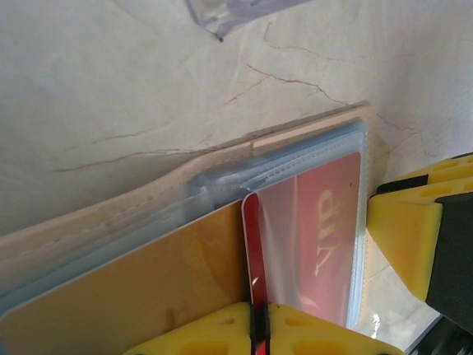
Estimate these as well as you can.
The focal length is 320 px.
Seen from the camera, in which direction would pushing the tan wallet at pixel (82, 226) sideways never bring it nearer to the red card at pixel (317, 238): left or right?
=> left
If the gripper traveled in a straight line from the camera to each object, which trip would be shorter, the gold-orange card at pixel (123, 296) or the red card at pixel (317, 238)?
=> the gold-orange card
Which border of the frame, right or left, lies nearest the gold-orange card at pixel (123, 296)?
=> left
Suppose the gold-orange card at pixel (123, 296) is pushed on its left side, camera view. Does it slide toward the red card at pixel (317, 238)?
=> yes
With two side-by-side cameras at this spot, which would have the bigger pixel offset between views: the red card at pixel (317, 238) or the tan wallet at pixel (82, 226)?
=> the tan wallet
